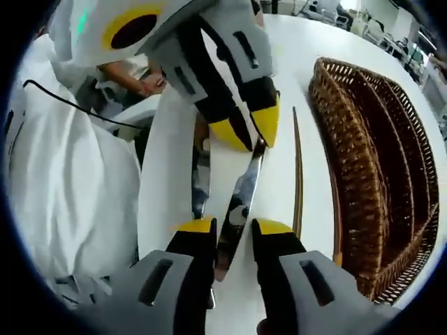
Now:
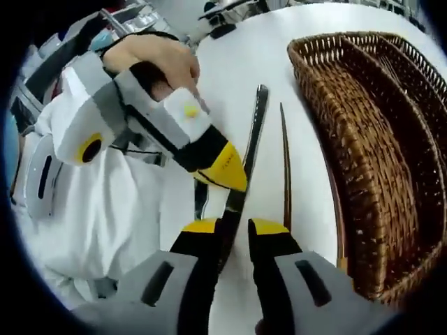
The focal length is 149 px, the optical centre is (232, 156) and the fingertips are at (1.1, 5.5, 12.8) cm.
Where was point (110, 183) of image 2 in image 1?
[73, 156]
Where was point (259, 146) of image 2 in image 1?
[274, 142]
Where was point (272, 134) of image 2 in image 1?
[285, 132]
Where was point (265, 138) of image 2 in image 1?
[279, 135]
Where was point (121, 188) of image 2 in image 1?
[86, 163]
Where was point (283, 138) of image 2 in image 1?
[296, 139]
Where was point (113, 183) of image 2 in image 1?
[76, 156]
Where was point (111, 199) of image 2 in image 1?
[72, 176]
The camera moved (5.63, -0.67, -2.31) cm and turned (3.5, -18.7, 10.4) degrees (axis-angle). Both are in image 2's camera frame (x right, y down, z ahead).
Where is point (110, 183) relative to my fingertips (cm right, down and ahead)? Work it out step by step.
Same point in image 1: (73, 156)
Lens distortion: too large to triangulate
Estimated depth ≈ 21.3 cm
Right of the camera ≈ -23.9 cm
Down from the camera ≈ 5.5 cm
From the fingertips = (right, down, depth) - fingertips = (-23.9, 5.5, 21.3) - (1.1, 5.5, 12.8) = (-25.0, 0.0, 8.5) cm
Would closing now pinch that exact spot? no
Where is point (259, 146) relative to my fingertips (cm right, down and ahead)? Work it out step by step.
Same point in image 1: (274, 142)
Lens distortion: small
With the camera's turn undone = (274, 142) rotated by (-3.5, 18.7, -10.4) degrees = (330, 136)
Shift in x = 330 - 259 = 71 px
Pixels from centre = 330 - 232 = 98 px
Depth = (focal length × move right - pixels from centre × move ahead) / shift = (149 × 5.63 - 98 × (-2.31)) / 71 = (838.87 - (-226.38)) / 71 = 1065.25 / 71 = 15.0 cm
Right of the camera = (x - centre x) × depth / focal length = (259 - 232) × 15.0 / 149 = 2.7 cm
Down from the camera = (y - centre y) × depth / focal length = (146 - 156) × 15.0 / 149 = -1.0 cm
From the fingertips = (right, down, depth) - fingertips = (2.7, -1.0, 15.0) - (1.1, 5.5, 12.8) = (1.6, -6.5, 2.2) cm
Would closing now pinch that exact spot? no
